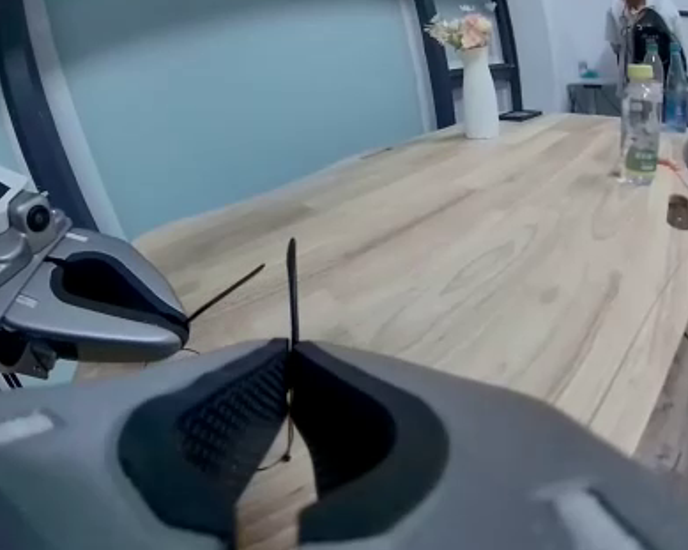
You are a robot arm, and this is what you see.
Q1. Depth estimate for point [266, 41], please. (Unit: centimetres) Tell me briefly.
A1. The estimated depth of point [266, 41] from the camera is 75.2cm.

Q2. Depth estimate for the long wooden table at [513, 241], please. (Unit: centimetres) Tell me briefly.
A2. The estimated depth of the long wooden table at [513, 241] from the camera is 30.0cm.

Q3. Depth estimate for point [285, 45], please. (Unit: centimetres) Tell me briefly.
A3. The estimated depth of point [285, 45] from the camera is 79.6cm.

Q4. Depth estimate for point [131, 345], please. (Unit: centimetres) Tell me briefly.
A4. The estimated depth of point [131, 345] from the camera is 12.6cm.

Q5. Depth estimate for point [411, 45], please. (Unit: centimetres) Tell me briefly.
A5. The estimated depth of point [411, 45] from the camera is 107.9cm.

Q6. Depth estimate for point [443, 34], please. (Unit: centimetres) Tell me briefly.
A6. The estimated depth of point [443, 34] from the camera is 51.5cm.

